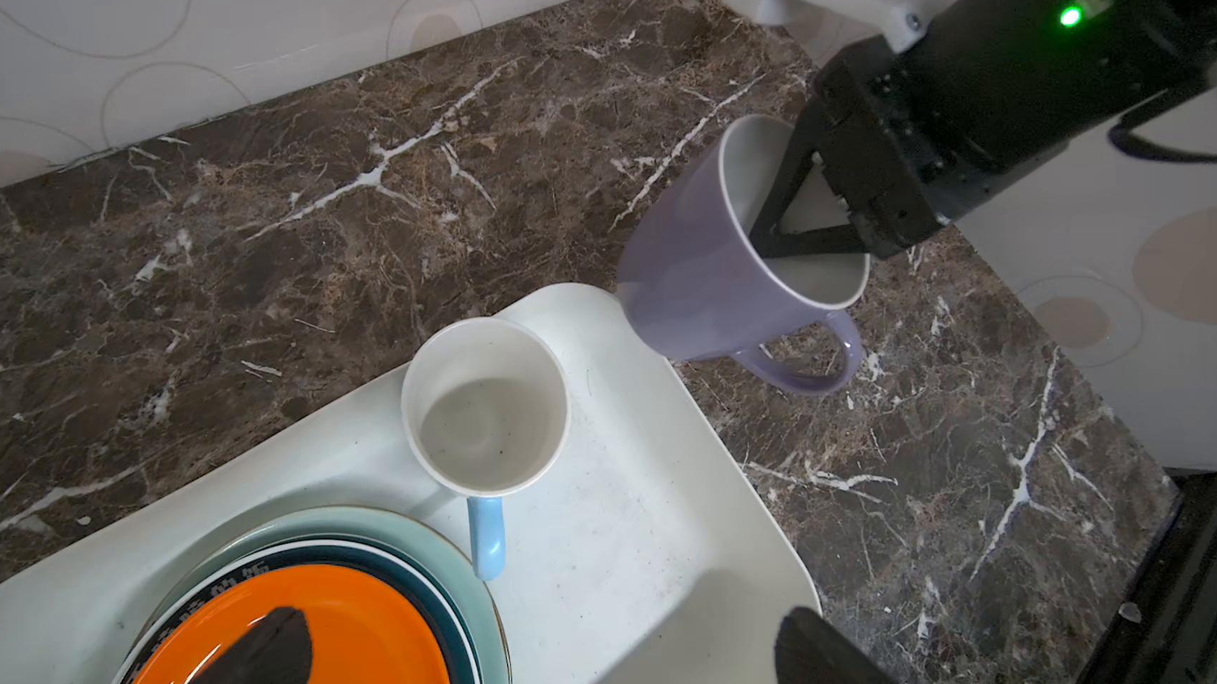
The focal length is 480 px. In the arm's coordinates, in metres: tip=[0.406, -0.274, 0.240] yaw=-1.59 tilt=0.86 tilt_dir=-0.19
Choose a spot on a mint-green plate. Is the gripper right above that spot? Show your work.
Mint-green plate: at (482, 604)
Going straight down, the gripper lands at: (472, 591)
Offset right in the image ≈ 0.006 m
Offset up in the image ≈ -0.007 m
Image right, in the arm's axes = (cos(yaw), sin(yaw)) = (cos(-1.59), sin(-1.59)) = (-0.019, -1.000)
Image up, in the arm's axes = (-sin(yaw), cos(yaw)) = (1.000, -0.019)
Move = offset right · image right + offset up · image up = 0.006 · (-0.019, -1.000) + (-0.007) · (1.000, -0.019) = (-0.007, -0.006) m
New position = tip + move = (0.406, -0.274) + (-0.007, -0.006) = (0.399, -0.280) m
Distance to move = √((-0.007)² + (-0.006)²) = 0.009 m
Lined up (within 0.02 m)? 0.009 < 0.02, so yes
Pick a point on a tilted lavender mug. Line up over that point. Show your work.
Tilted lavender mug: at (700, 283)
Going straight down, the gripper lands at: (472, 591)
Offset right in the image ≈ 0.086 m
Offset up in the image ≈ 0.121 m
Image right, in the arm's axes = (cos(yaw), sin(yaw)) = (cos(-1.59), sin(-1.59)) = (-0.019, -1.000)
Image up, in the arm's axes = (-sin(yaw), cos(yaw)) = (1.000, -0.019)
Move = offset right · image right + offset up · image up = 0.086 · (-0.019, -1.000) + 0.121 · (1.000, -0.019) = (0.119, -0.088) m
New position = tip + move = (0.406, -0.274) + (0.119, -0.088) = (0.525, -0.362) m
Distance to move = √(0.119² + (-0.088)²) = 0.148 m
Lined up to begin with (within 0.02 m)? 0.148 ≥ 0.02, so no
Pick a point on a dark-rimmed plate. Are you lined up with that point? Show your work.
Dark-rimmed plate: at (465, 645)
Going straight down, the gripper lands at: (472, 591)
Offset right in the image ≈ -0.003 m
Offset up in the image ≈ -0.025 m
Image right, in the arm's axes = (cos(yaw), sin(yaw)) = (cos(-1.59), sin(-1.59)) = (-0.019, -1.000)
Image up, in the arm's axes = (-sin(yaw), cos(yaw)) = (1.000, -0.019)
Move = offset right · image right + offset up · image up = -0.003 · (-0.019, -1.000) + (-0.025) · (1.000, -0.019) = (-0.025, 0.003) m
New position = tip + move = (0.406, -0.274) + (-0.025, 0.003) = (0.381, -0.271) m
Distance to move = √((-0.025)² + 0.003²) = 0.025 m
Lined up (within 0.02 m)? 0.025 ≥ 0.02, so no
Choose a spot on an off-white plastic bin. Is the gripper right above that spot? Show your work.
Off-white plastic bin: at (642, 563)
Going straight down, the gripper lands at: (472, 591)
Offset right in the image ≈ 0.117 m
Offset up in the image ≈ 0.013 m
Image right, in the arm's axes = (cos(yaw), sin(yaw)) = (cos(-1.59), sin(-1.59)) = (-0.019, -1.000)
Image up, in the arm's axes = (-sin(yaw), cos(yaw)) = (1.000, -0.019)
Move = offset right · image right + offset up · image up = 0.117 · (-0.019, -1.000) + 0.013 · (1.000, -0.019) = (0.011, -0.117) m
New position = tip + move = (0.406, -0.274) + (0.011, -0.117) = (0.417, -0.391) m
Distance to move = √(0.011² + (-0.117)²) = 0.118 m
Lined up (within 0.02 m)? 0.118 ≥ 0.02, so no
